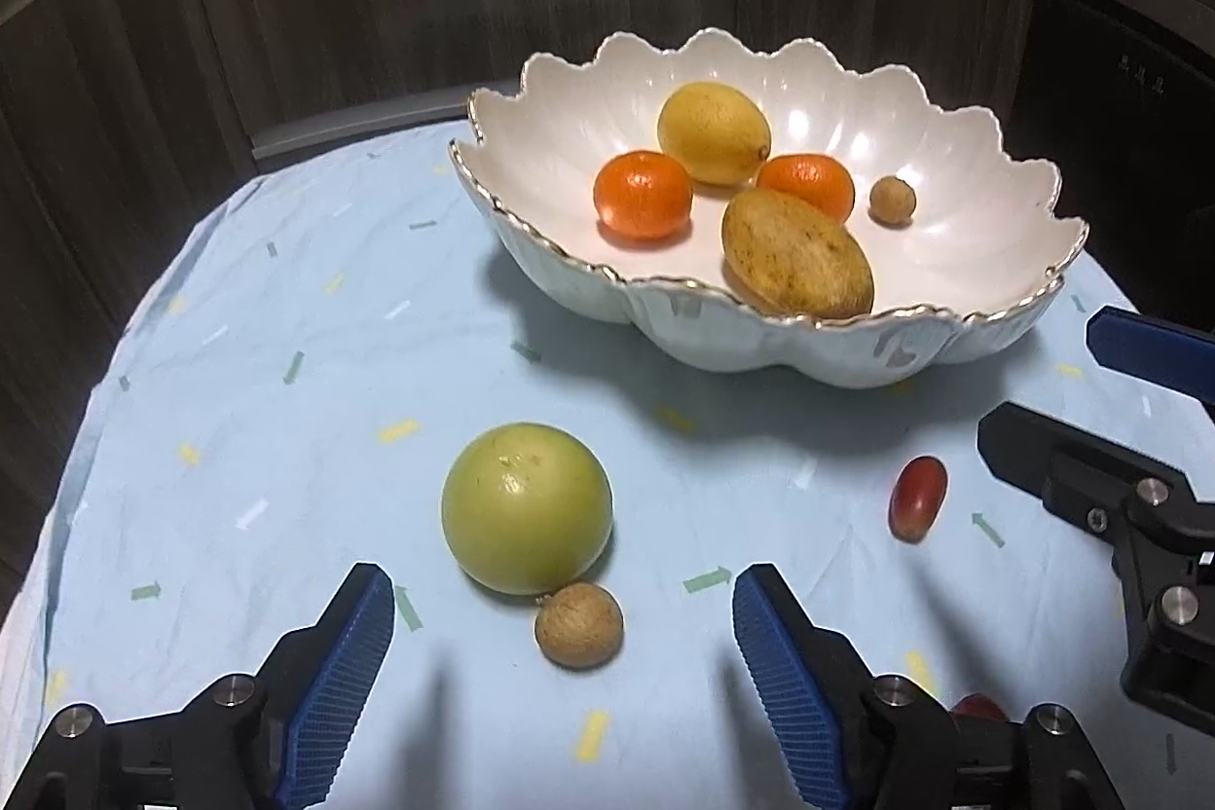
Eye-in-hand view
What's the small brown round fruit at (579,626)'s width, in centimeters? Approximately 2.3 centimeters.
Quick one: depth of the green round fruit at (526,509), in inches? Maybe 5.8 inches.
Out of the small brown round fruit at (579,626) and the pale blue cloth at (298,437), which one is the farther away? It's the pale blue cloth.
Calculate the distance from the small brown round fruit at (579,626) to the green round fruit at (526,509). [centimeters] About 3.3 centimeters.
